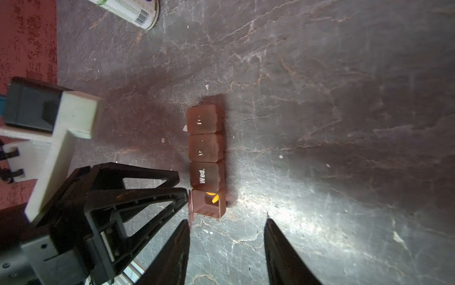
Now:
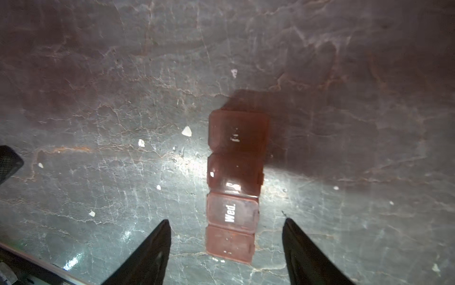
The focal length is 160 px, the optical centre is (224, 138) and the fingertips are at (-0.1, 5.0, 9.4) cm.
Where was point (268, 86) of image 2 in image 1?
[225, 90]
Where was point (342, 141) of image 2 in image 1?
[277, 118]
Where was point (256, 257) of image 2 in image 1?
[233, 227]
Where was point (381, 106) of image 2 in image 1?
[296, 87]
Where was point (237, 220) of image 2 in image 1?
[206, 181]
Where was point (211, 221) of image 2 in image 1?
[192, 184]
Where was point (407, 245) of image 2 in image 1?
[356, 209]
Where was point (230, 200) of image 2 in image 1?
[201, 166]
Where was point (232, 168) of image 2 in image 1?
[200, 143]
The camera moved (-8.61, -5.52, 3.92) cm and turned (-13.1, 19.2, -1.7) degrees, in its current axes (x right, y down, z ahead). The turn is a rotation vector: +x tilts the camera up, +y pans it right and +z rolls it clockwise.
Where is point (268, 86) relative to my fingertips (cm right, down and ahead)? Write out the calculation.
In image 1: (225, 90)
Lens distortion: small
Without the rotation = (225, 90) rotated by (13.1, -19.2, 1.7) degrees = (169, 41)
Parallax in x = 169 - 268 = -99 px
Pixels from centre = 169 - 224 = -55 px
Depth = (focal length * move right - pixels from centre * move ahead) / parallax = (160 * (-8.61) - (-55) * 3.92) / (-99) = (-1377.6 - (-215.6)) / (-99) = -1162 / (-99) = 11.7 cm
Right of the camera: about 3.2 cm
Down from the camera: about -3.6 cm
From the fingertips = (right, down, depth) - fingertips = (3.2, -3.6, 11.7) - (-0.1, 5.0, 9.4) = (3.3, -8.6, 2.3) cm
If I closed now, would that point be between the fingertips? no
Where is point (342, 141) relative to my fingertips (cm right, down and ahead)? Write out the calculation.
In image 1: (277, 118)
Lens distortion: small
Without the rotation = (277, 118) rotated by (13.1, -19.2, 1.7) degrees = (224, 82)
Parallax in x = 224 - 342 = -118 px
Pixels from centre = 224 - 224 = 0 px
Depth = (focal length * move right - pixels from centre * move ahead) / parallax = (160 * (-8.61) - 0 * 3.92) / (-118) = (-1377.6 - 0) / (-118) = -1377.6 / (-118) = 11.7 cm
Right of the camera = (x - centre x) * depth / focal length = (342 - 224) * 11.7 / 160 = 8.6 cm
Down from the camera = (y - centre y) * depth / focal length = (141 - 138) * 11.7 / 160 = 0.2 cm
From the fingertips = (right, down, depth) - fingertips = (8.6, 0.2, 11.7) - (-0.1, 5.0, 9.4) = (8.7, -4.8, 2.3) cm
If I closed now, would that point be between the fingertips? no
